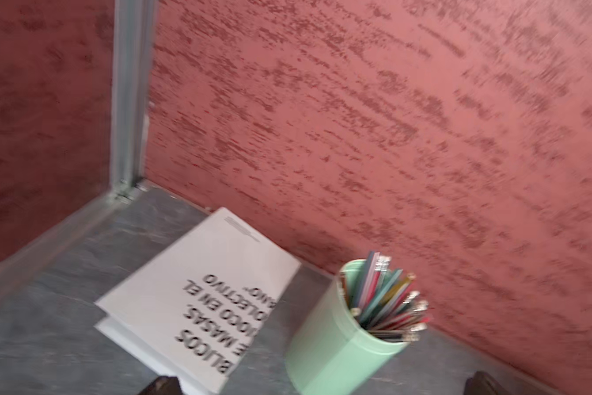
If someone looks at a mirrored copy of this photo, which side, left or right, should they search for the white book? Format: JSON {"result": "right"}
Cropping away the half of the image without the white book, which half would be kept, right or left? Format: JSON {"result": "left"}
